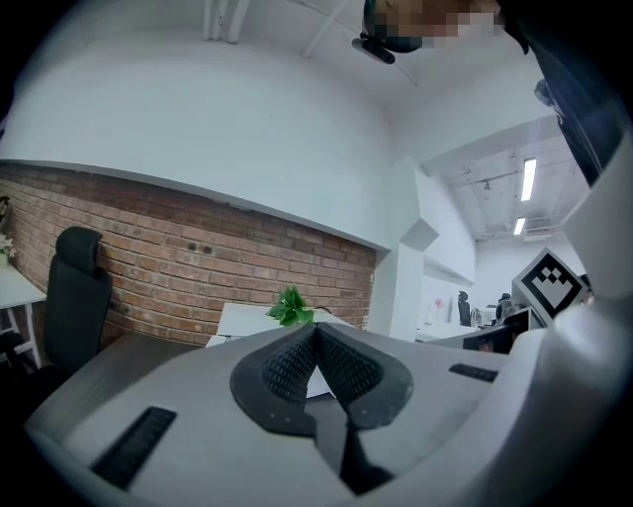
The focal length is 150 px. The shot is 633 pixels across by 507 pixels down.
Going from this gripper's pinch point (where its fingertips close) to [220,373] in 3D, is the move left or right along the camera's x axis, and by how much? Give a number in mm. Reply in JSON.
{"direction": "left", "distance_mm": 49}

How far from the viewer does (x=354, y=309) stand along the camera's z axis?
0.927m

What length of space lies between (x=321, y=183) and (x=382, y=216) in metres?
0.482

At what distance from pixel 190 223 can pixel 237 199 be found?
247 mm

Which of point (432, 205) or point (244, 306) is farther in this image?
point (432, 205)

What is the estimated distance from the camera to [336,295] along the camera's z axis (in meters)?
0.869

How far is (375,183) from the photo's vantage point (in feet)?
3.095

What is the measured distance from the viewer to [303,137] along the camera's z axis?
689 millimetres

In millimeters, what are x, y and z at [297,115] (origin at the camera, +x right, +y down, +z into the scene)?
(-108, -797, 685)

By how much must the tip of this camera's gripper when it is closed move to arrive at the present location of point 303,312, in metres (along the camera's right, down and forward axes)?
(-0.046, 0.128, 0.317)

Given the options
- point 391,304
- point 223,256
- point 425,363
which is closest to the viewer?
point 425,363

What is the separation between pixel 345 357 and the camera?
7.5 centimetres

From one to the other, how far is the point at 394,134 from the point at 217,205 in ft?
5.718

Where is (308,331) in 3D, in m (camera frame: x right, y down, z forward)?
(-0.005, 0.055, 0.096)

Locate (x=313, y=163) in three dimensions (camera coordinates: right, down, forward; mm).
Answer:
(-14, -456, 704)

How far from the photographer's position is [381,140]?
1084 mm

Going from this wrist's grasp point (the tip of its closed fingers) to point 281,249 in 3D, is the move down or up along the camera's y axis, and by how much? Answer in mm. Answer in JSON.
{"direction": "up", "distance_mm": 68}

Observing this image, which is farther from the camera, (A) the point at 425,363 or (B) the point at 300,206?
(B) the point at 300,206

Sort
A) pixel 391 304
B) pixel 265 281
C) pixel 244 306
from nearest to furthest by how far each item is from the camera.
pixel 244 306, pixel 265 281, pixel 391 304

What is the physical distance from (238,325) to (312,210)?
54.5 centimetres

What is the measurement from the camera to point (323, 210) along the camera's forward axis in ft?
2.334

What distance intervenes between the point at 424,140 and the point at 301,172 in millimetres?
1182

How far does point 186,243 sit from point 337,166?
2.811ft

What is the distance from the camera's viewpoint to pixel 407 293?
929mm

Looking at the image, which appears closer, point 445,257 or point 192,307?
point 192,307

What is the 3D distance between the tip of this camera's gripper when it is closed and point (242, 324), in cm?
34.0

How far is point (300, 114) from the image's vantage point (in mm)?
694
